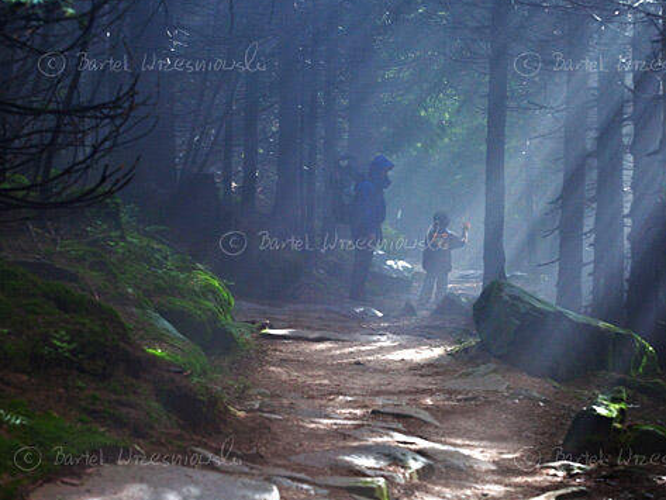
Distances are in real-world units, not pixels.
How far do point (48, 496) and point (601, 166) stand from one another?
48.8 ft

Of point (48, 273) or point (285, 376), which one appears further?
point (285, 376)

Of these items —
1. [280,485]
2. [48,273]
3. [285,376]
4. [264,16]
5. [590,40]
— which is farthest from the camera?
[264,16]

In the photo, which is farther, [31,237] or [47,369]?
[31,237]

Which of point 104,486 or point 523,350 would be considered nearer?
point 104,486

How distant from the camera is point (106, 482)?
459 centimetres

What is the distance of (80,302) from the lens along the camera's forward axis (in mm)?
6747

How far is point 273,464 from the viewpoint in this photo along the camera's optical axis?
19.4 feet

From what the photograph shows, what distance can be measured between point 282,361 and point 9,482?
6968 millimetres

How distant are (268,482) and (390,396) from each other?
4379 mm

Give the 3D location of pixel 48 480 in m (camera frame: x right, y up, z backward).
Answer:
(-1.61, -1.31, -4.49)

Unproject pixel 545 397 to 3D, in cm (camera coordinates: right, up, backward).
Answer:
(263, -183, -964)

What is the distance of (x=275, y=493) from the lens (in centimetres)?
493

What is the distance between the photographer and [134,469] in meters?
4.92

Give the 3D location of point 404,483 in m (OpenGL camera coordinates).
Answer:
(0.54, -1.77, -5.94)

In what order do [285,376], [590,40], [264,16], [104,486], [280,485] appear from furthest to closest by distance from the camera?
[264,16]
[590,40]
[285,376]
[280,485]
[104,486]

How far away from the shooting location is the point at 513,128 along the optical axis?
33654 millimetres

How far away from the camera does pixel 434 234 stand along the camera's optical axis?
71.7ft

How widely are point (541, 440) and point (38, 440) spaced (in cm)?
499

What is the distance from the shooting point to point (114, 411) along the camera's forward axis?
5.68m

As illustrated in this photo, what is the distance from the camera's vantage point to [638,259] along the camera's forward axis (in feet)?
40.5

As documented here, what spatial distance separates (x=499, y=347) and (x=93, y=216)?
6.42 metres

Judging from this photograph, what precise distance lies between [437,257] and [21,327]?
57.3ft
